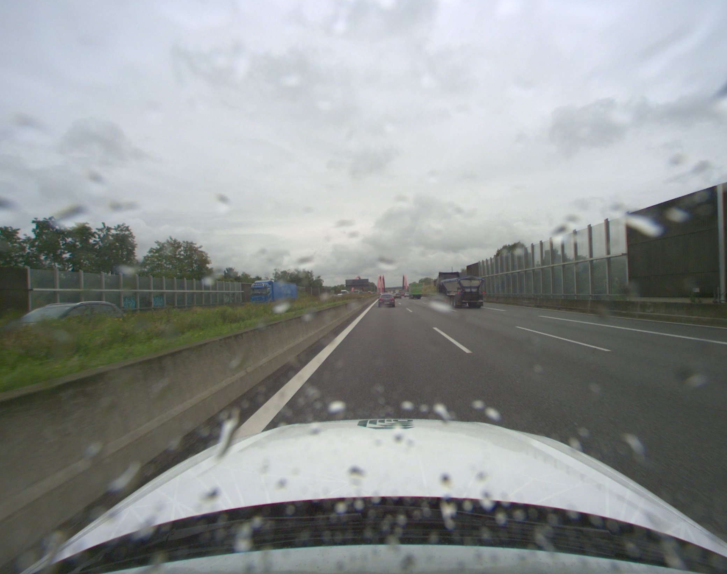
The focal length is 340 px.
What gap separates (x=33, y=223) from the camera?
54.5 m

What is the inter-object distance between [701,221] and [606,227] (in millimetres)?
7056

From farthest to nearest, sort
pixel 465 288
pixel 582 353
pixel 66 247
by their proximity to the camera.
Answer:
pixel 66 247, pixel 465 288, pixel 582 353

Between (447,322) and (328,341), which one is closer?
(328,341)

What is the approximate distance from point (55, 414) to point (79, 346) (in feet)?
9.56

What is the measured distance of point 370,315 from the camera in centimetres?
2228

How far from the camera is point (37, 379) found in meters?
2.70

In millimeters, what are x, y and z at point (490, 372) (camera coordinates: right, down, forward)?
(2352, 1570, 6122)

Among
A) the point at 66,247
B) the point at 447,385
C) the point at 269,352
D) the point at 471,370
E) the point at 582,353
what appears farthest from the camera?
the point at 66,247

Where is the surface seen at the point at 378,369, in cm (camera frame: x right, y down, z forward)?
(30, 161, 661)

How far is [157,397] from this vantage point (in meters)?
3.53

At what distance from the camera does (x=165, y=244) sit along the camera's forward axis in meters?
57.3

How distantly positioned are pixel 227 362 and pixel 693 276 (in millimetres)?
21949

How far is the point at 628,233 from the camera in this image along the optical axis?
2084 centimetres

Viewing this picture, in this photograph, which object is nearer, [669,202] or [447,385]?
[447,385]

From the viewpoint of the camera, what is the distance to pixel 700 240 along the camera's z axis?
16.0 metres

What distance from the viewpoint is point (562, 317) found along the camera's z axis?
58.7 feet

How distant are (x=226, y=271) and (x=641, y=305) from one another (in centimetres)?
7765

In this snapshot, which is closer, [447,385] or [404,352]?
[447,385]

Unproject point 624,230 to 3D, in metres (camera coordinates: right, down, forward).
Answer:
(17.42, -3.72, 21.80)

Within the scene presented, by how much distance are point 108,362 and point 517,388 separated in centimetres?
524

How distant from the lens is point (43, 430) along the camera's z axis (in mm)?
2442

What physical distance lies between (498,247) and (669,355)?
4963cm
